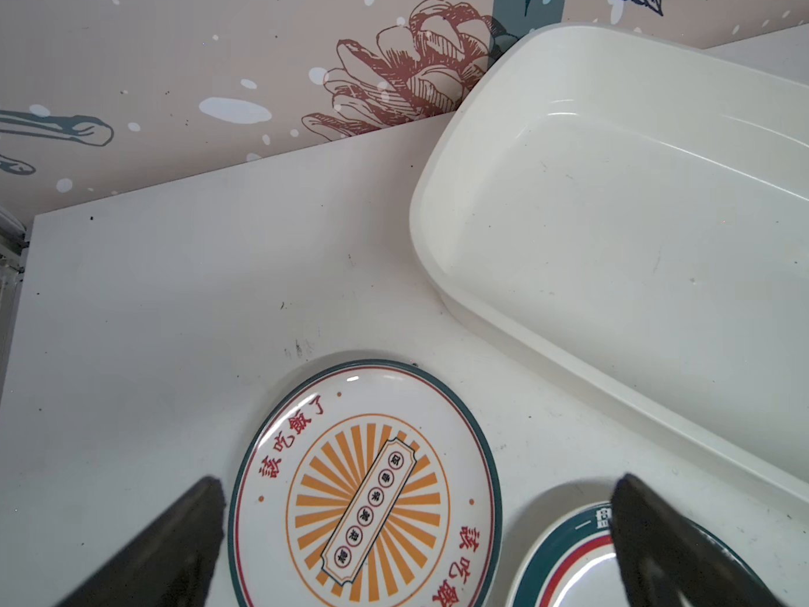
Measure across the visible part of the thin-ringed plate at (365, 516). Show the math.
Actual size: about 18.1 cm
Edge pixels: (233, 492), (499, 494)
Apparent size = sqrt((499 - 233)^2 + (494 - 492)^2) = 266 px
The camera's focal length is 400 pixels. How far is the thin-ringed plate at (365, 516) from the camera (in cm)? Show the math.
Distance = focal length * actual size / apparent size = 400 * 18.1 / 266 = 27.2 cm
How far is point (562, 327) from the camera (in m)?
0.328
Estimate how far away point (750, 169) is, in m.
0.394
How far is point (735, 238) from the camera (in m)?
0.366
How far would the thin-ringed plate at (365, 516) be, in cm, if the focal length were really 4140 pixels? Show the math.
Distance = focal length * actual size / apparent size = 4140 * 18.1 / 266 = 281.7 cm
